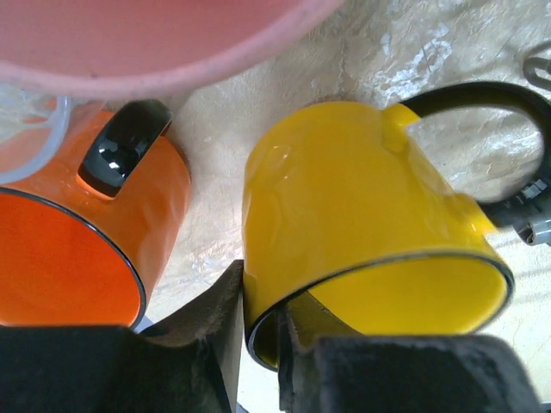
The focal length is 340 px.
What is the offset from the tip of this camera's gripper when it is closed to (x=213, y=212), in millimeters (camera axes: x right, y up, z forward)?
(-34, 23, 66)

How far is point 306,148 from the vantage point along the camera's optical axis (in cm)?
11.8

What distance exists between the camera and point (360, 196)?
96 millimetres

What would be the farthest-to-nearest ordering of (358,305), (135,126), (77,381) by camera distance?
(358,305) > (135,126) > (77,381)

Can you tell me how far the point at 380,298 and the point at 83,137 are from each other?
5.32 inches

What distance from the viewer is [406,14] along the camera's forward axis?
0.145m

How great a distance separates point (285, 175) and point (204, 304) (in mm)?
50

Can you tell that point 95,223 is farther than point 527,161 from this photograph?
No

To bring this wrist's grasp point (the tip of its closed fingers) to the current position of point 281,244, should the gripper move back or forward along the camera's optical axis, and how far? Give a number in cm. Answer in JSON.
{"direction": "back", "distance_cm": 5.0}

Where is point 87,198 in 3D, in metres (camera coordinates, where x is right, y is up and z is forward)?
(-0.067, 0.004, 0.115)

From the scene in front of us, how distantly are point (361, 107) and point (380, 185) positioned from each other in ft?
0.157

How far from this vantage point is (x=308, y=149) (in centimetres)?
11.7

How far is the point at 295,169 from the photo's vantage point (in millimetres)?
114

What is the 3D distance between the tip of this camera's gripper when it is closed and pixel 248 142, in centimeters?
7.2

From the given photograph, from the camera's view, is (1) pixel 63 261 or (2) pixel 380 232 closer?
(2) pixel 380 232

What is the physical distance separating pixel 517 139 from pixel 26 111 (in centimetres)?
26.6

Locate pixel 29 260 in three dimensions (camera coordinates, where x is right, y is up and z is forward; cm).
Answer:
(-12.6, -2.6, 16.7)

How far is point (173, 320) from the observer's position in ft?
0.263

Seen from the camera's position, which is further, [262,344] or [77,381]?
[262,344]

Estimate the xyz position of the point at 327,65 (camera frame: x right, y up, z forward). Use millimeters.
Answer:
(23, 69, 159)

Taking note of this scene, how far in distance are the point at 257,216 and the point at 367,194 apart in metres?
0.038

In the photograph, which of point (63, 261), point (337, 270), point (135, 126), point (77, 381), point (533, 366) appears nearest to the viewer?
point (77, 381)

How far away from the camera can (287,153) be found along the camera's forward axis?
0.400 ft

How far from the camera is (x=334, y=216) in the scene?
0.095 meters

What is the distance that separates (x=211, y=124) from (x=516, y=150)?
0.165 meters

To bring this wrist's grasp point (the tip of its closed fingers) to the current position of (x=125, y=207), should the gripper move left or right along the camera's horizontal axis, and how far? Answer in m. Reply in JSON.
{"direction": "left", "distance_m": 0.051}

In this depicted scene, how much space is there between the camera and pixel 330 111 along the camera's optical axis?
0.432 ft
